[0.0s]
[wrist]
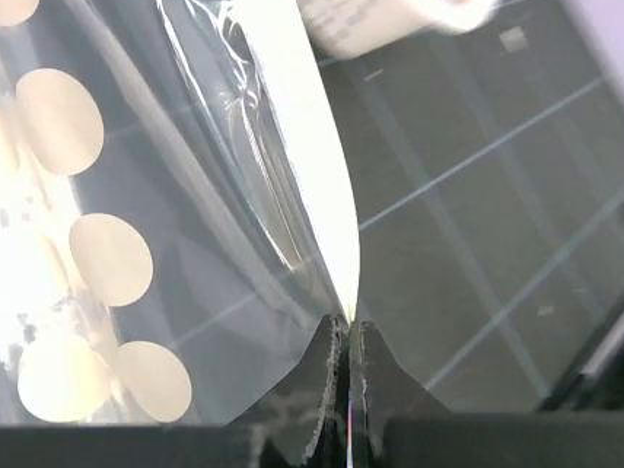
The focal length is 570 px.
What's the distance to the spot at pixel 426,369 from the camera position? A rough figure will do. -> It's 0.36 meters away.
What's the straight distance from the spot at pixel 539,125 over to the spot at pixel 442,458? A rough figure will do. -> Approximately 0.54 meters.
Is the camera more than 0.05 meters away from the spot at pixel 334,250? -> Yes
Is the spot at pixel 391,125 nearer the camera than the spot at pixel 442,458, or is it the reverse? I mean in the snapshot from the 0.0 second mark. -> Looks like the spot at pixel 442,458.
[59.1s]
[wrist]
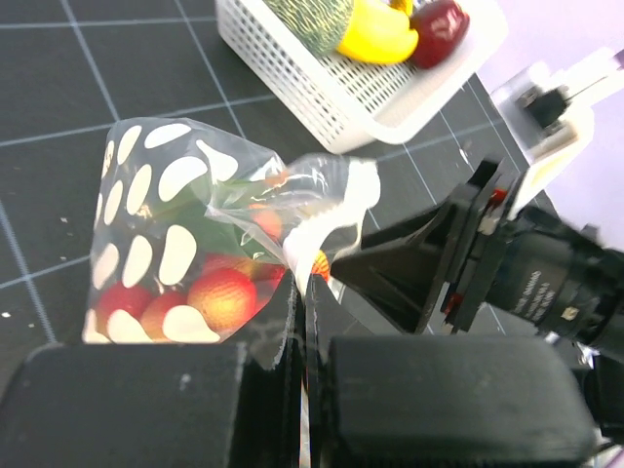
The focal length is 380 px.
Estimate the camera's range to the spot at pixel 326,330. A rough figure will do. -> Somewhere near 0.09 meters.
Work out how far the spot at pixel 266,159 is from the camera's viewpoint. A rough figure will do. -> I'd estimate 0.21 meters.
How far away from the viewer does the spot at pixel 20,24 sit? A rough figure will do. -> 0.33 meters.
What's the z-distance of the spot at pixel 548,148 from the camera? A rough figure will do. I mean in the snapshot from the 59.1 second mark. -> Estimated at 0.18 meters.
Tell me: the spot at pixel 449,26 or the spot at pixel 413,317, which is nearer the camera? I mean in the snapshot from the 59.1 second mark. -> The spot at pixel 413,317 is nearer.
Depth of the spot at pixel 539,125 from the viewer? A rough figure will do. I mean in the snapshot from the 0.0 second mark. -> I'd say 0.52 meters.
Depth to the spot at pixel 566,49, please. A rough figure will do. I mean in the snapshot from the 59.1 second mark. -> Maybe 0.56 meters.
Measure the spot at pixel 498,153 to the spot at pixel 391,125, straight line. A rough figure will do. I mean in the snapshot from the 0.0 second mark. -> Around 0.11 meters.
